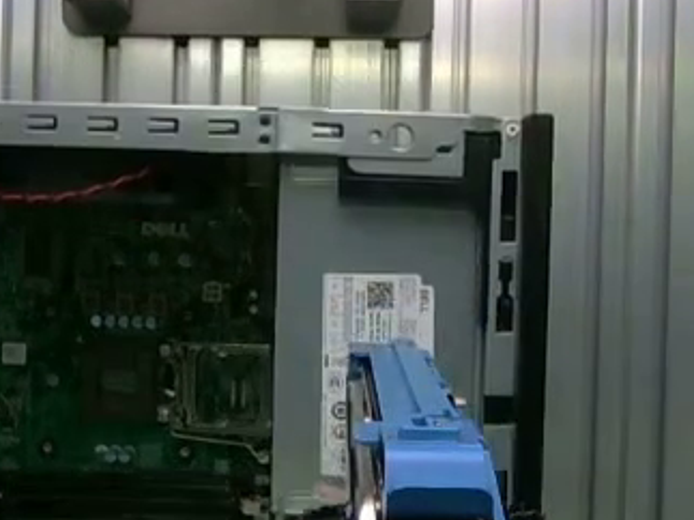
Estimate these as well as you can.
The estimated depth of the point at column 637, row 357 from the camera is 48 centimeters.
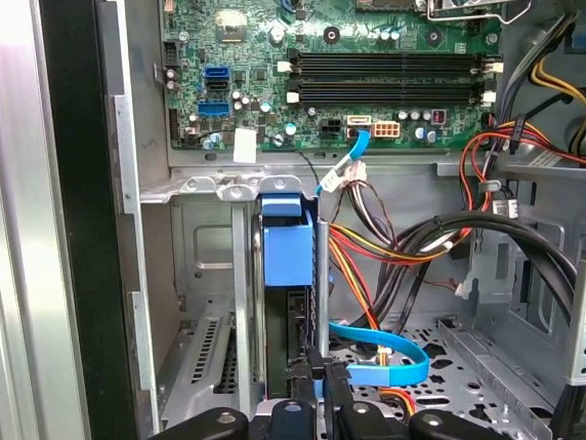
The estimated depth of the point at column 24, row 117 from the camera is 31 centimeters.
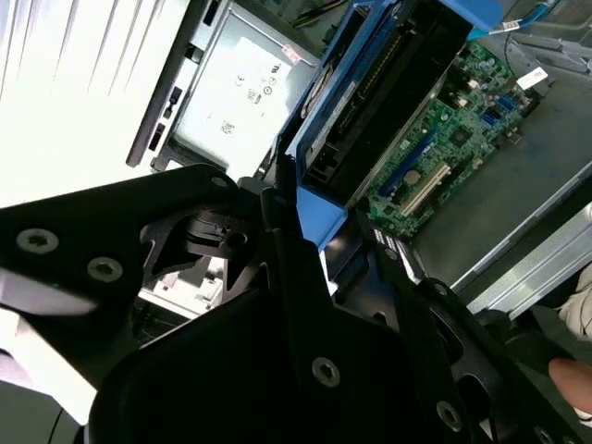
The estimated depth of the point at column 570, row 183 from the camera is 31 centimeters.
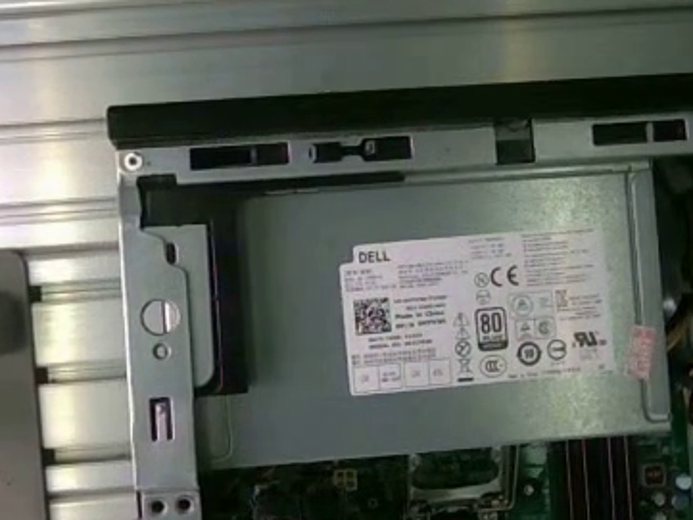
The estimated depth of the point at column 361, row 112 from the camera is 21 centimeters.
